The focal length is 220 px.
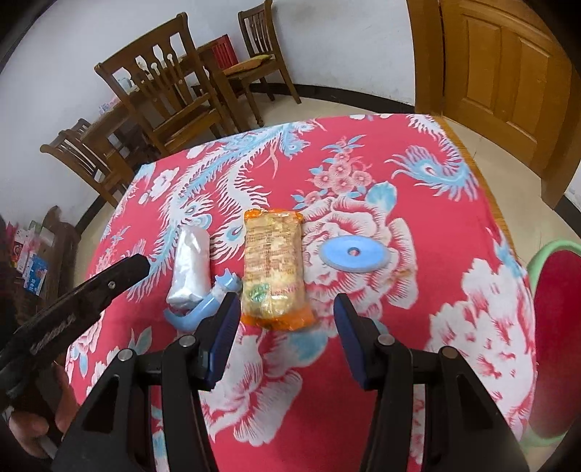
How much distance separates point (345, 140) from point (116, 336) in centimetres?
35.3

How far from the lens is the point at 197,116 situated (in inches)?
34.44

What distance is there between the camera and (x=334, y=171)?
0.21 meters

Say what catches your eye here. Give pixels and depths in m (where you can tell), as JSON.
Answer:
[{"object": "blue disc", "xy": [354, 253], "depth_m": 0.160}, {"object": "rolled clear plastic bag", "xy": [190, 261]}, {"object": "orange snack packet", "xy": [273, 269], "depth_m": 0.148}]

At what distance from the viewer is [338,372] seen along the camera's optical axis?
0.12 meters

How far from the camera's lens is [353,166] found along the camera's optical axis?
0.691ft

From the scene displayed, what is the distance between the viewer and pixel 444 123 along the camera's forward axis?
0.708 feet

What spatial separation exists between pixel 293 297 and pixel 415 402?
107 mm

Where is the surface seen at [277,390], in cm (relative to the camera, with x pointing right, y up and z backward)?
(-0.7, -9.8, -12.3)

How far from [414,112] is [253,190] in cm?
124.9

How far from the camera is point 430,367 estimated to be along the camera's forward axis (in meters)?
0.06

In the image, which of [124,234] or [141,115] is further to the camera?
[141,115]

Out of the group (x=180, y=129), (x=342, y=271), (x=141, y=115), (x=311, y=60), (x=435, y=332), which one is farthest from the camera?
(x=311, y=60)

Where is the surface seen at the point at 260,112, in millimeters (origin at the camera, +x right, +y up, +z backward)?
(-227, 1055, -1606)

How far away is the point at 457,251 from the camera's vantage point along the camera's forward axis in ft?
0.44

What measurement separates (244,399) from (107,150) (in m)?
1.21

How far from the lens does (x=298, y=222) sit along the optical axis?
175mm

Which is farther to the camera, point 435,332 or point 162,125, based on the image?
point 162,125
